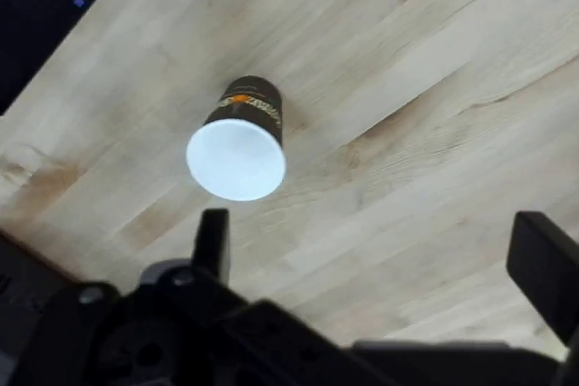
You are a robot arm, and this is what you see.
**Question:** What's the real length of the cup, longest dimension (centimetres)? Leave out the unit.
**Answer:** 11.7

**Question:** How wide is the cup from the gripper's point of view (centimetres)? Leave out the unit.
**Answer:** 8.0

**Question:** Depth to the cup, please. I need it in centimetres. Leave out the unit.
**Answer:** 45.1

